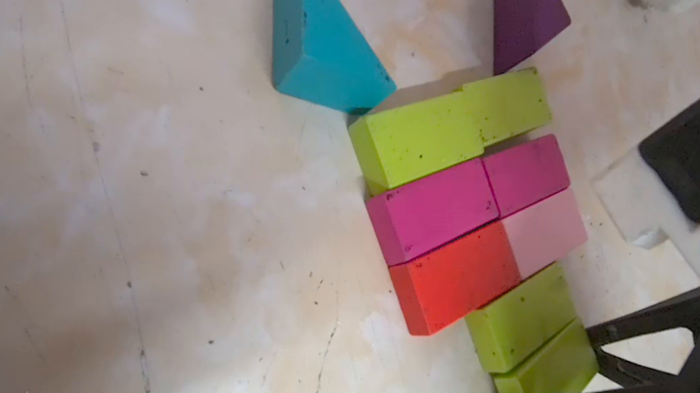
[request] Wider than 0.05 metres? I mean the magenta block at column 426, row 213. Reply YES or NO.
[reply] NO.
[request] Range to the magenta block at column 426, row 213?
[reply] 20.0 centimetres.
